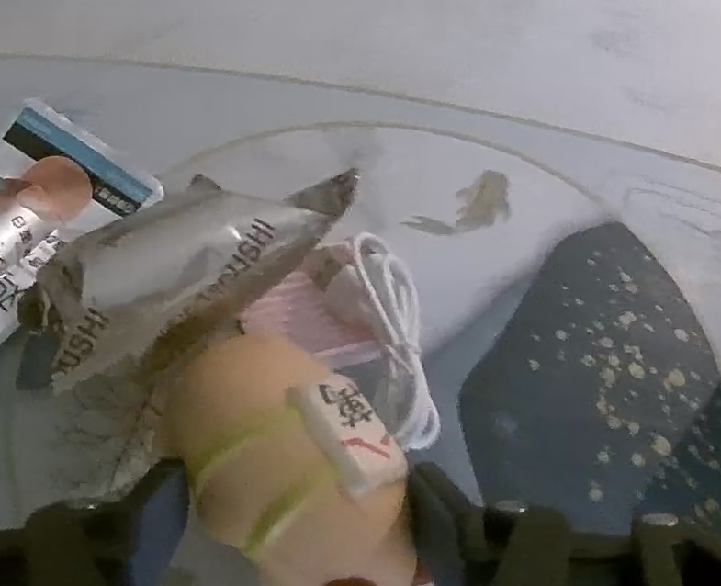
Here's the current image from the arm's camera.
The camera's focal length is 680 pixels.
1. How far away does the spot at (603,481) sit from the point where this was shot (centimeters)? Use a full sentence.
From where the picture was taken, the spot at (603,481) is about 19.6 cm away.
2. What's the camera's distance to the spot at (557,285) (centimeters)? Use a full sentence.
Measured from the camera, the spot at (557,285) is 24.2 cm away.
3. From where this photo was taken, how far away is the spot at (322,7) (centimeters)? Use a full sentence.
In this image, the depth of the spot at (322,7) is roughly 34.7 cm.
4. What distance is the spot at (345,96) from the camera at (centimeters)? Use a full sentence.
The distance between the lens and the spot at (345,96) is 29.8 cm.
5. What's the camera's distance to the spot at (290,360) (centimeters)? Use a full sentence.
The spot at (290,360) is at a depth of 13.8 cm.
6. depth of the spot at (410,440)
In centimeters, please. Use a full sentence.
In camera coordinates, the spot at (410,440) has a depth of 18.8 cm.
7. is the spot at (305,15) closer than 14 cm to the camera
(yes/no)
No.
